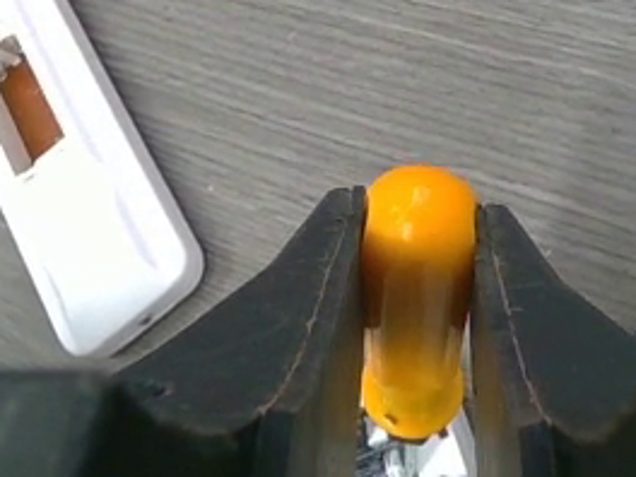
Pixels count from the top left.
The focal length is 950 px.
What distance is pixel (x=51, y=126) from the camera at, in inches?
12in, roughly.
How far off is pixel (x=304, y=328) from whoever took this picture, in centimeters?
Depth: 9cm.
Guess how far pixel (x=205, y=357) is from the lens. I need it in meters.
About 0.09m from the camera.
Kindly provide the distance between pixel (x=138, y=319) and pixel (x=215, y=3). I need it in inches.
roughly 4in
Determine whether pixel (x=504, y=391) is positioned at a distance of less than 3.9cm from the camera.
no
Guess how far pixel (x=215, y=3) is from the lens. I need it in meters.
Its depth is about 0.30m.
